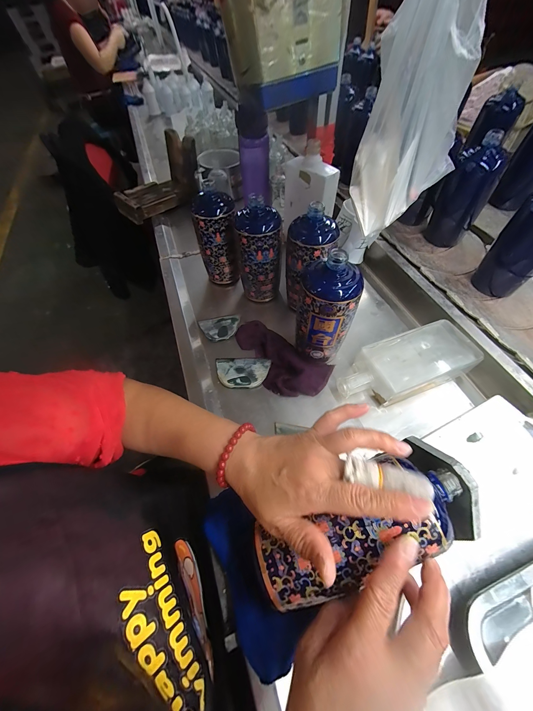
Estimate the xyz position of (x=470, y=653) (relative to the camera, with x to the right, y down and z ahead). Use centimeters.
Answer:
(19.4, 28.3, 24.4)

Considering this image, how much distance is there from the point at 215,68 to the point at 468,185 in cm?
197.0

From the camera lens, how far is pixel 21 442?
20.0 cm

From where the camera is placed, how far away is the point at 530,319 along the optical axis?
17.91 inches

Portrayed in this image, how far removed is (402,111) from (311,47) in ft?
0.670

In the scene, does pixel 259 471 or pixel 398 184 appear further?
pixel 398 184

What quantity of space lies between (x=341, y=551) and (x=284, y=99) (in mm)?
623

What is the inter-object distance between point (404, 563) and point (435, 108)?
49.2cm

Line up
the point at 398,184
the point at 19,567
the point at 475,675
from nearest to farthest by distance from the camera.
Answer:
the point at 19,567 → the point at 475,675 → the point at 398,184

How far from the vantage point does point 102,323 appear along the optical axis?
155.0 centimetres

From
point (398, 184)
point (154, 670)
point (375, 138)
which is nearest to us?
point (154, 670)

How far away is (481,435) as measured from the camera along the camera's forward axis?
328 mm

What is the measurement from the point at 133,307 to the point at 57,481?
4.816 feet

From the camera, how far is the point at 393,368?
1.270ft

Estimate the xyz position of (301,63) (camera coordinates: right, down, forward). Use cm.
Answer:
(5.2, -43.5, 38.3)

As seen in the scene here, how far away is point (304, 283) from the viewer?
0.351 metres

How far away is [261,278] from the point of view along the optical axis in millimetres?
478

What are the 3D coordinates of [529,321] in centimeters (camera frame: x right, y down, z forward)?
(46.4, -5.9, 45.3)

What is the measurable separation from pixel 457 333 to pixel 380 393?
173 millimetres

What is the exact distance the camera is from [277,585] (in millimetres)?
210

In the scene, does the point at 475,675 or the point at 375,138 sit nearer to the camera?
the point at 475,675

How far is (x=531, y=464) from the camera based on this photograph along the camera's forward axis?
0.309 metres
